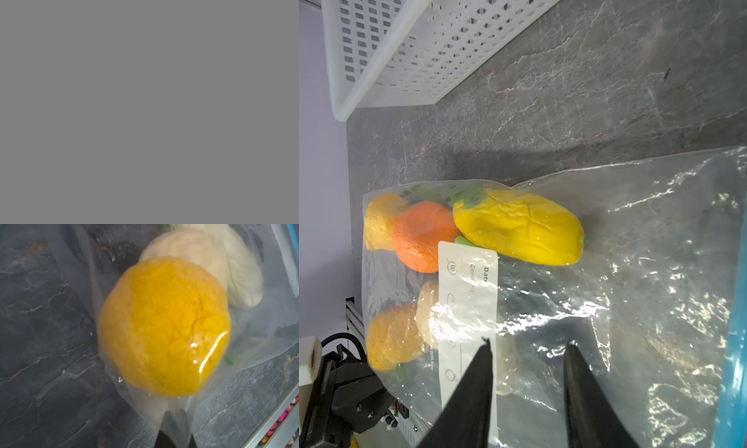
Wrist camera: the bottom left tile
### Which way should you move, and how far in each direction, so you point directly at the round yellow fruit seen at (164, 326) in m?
0.003 m to the left, 0.060 m up

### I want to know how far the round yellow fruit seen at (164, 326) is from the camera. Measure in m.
0.069 m

